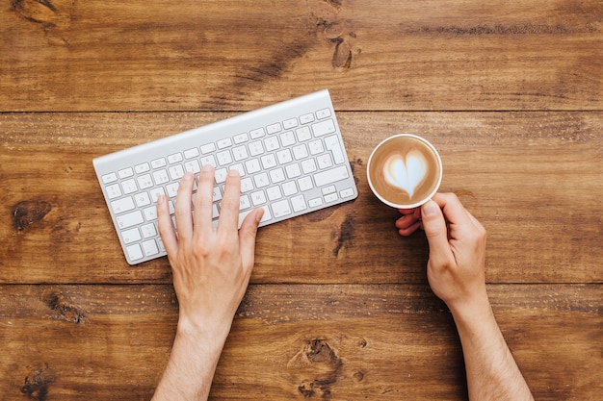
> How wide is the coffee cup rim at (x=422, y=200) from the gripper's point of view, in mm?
About 86 mm across.
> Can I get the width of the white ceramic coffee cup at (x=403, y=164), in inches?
I'd say 3.3 in.
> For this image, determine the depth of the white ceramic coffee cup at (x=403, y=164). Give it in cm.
About 93.4 cm from the camera.
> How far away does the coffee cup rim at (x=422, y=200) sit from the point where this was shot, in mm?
Its depth is about 926 mm.
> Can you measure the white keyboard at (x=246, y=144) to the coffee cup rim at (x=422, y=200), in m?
The distance is about 0.218 m.
